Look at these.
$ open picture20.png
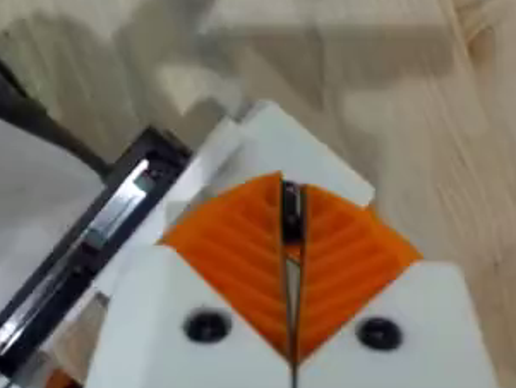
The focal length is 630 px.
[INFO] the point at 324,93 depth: 38.7 centimetres
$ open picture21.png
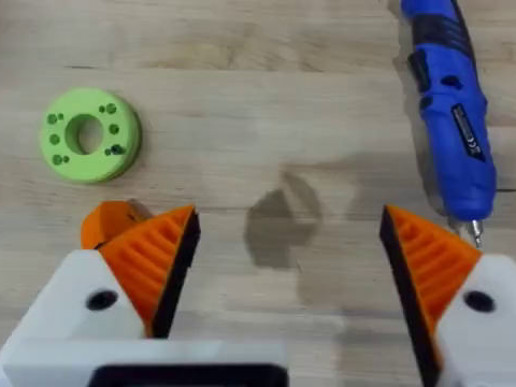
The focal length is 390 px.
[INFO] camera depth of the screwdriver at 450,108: 31.1 centimetres
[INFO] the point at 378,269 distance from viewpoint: 35.9 centimetres
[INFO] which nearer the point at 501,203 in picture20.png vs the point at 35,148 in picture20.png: the point at 35,148 in picture20.png
